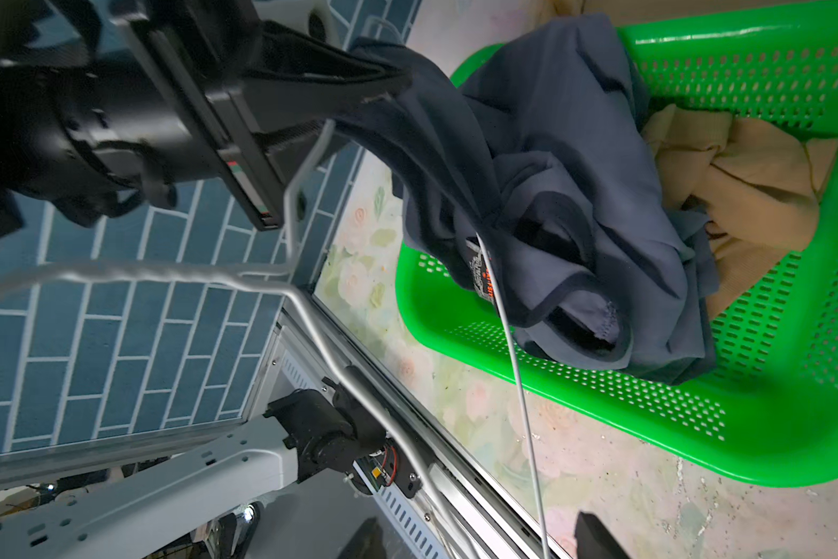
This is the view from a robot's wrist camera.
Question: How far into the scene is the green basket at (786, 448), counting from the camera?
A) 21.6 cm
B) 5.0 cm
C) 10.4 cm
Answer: A)

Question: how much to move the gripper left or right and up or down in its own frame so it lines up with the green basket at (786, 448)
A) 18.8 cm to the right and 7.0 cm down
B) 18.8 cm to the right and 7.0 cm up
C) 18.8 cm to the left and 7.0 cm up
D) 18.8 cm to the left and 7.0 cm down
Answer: A)

